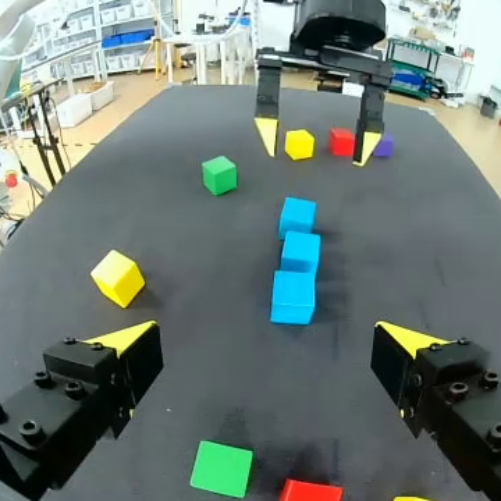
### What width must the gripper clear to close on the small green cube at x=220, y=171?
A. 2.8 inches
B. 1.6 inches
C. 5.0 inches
B

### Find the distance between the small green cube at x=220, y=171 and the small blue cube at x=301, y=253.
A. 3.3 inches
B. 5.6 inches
B

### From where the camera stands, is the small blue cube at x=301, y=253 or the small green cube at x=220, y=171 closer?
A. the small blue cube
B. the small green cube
A

